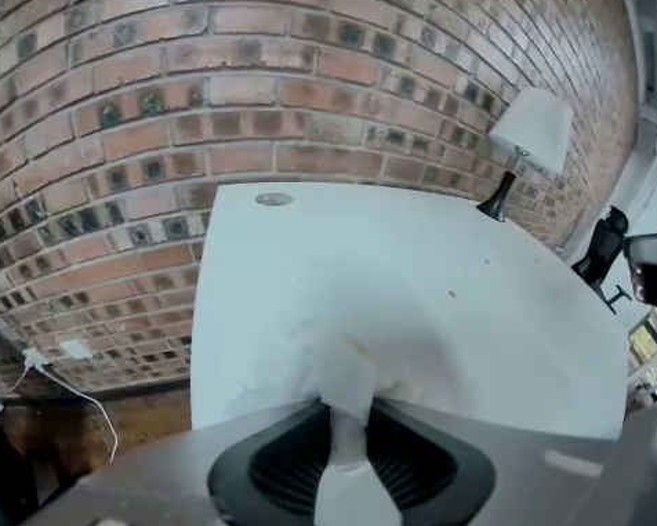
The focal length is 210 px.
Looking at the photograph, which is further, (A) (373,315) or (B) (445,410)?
(A) (373,315)

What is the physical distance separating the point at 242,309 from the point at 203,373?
54mm

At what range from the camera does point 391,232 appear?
288mm

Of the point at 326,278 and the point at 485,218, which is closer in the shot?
the point at 326,278

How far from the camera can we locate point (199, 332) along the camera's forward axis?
0.428ft

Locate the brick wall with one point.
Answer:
(238, 58)

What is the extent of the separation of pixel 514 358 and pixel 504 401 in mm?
52

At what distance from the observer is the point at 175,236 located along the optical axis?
393 mm

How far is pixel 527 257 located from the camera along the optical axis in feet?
1.086

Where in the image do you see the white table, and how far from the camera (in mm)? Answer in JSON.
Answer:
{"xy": [447, 279], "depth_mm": 218}

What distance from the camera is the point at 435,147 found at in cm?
46.0

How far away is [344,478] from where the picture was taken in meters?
0.074

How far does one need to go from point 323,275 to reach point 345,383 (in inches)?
4.58

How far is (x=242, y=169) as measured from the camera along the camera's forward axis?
0.370 meters

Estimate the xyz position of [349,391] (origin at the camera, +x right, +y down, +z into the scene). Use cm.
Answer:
(1.0, 6.0, 8.6)

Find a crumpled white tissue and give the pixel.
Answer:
(348,349)

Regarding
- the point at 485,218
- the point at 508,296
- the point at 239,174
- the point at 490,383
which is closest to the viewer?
the point at 490,383

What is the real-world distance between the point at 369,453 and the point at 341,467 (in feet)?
0.064

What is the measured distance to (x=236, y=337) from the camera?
0.132 metres

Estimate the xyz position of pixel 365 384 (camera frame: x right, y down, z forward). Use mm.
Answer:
(17, 57, 87)
